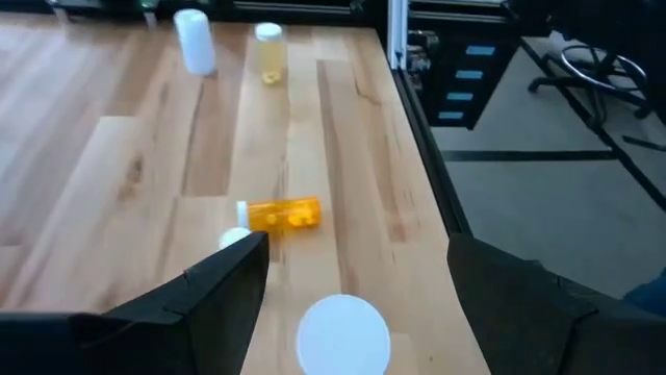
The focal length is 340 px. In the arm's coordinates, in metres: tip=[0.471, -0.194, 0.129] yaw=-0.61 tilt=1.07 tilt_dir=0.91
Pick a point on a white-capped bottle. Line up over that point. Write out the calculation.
White-capped bottle: pixel (343, 333)
Where the gripper would land: (343, 325)
Offset right in the image ≈ 0.001 m
Offset up in the image ≈ -0.004 m
Image right, in the arm's axes = (cos(yaw), sin(yaw)) = (cos(-0.61), sin(-0.61)) = (0.820, -0.573)
Image up, in the arm's axes = (-sin(yaw), cos(yaw)) = (0.573, 0.820)
Move = offset right * image right + offset up * image up = 0.001 * (0.820, -0.573) + (-0.004) * (0.573, 0.820) = (-0.001, -0.004) m
Target = tip + move = (0.471, -0.194) + (-0.001, -0.004) = (0.470, -0.198) m
Length of the move = sqrt((-0.001)^2 + (-0.004)^2) = 0.004 m
Lined up before moving (within 0.02 m)? 0.004 < 0.02, so yes
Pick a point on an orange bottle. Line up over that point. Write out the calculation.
Orange bottle: pixel (279, 215)
Where the gripper would land: (343, 325)
Offset right in the image ≈ -0.044 m
Offset up in the image ≈ 0.099 m
Image right, in the arm's axes = (cos(yaw), sin(yaw)) = (cos(-0.61), sin(-0.61)) = (0.820, -0.573)
Image up, in the arm's axes = (-sin(yaw), cos(yaw)) = (0.573, 0.820)
Move = offset right * image right + offset up * image up = -0.044 * (0.820, -0.573) + 0.099 * (0.573, 0.820) = (0.021, 0.106) m
Target = tip + move = (0.471, -0.194) + (0.021, 0.106) = (0.492, -0.088) m
Length of the move = sqrt(0.021^2 + 0.106^2) = 0.108 m
Lined up before moving (within 0.02 m)? 0.108 >= 0.02, so no
